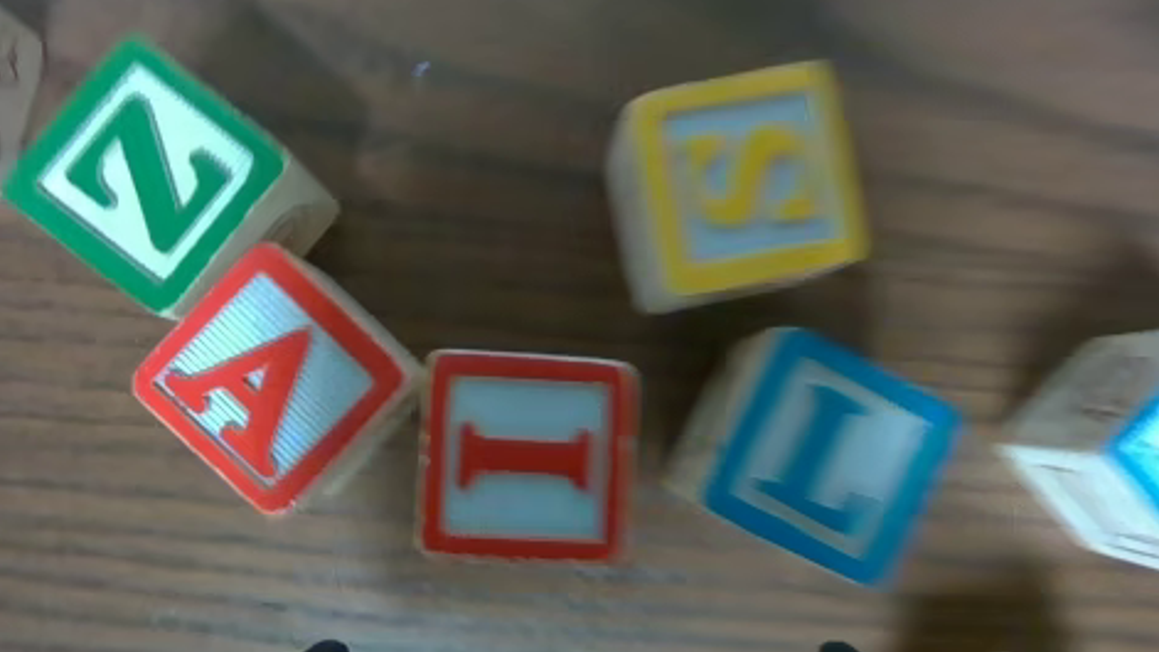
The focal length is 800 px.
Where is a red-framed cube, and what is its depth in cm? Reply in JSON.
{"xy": [532, 417], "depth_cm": 11.4}
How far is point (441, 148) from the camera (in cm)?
14.3
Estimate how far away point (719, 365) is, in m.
0.15
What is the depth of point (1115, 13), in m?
0.15
